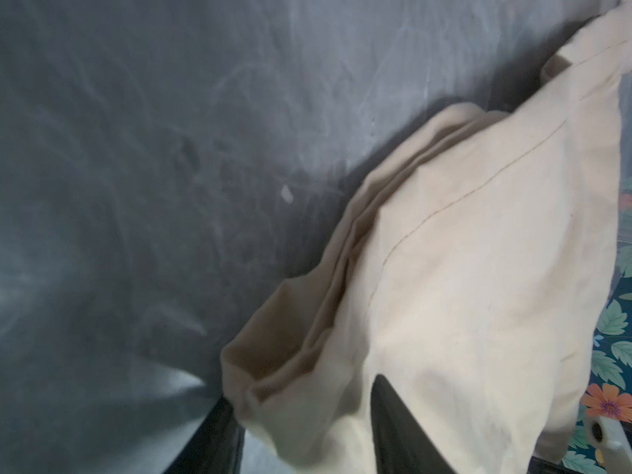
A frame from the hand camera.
camera range to the point at (509, 273): 16.1 cm
camera range to the point at (291, 27): 7.5 cm
camera range to the point at (589, 321): 27.0 cm
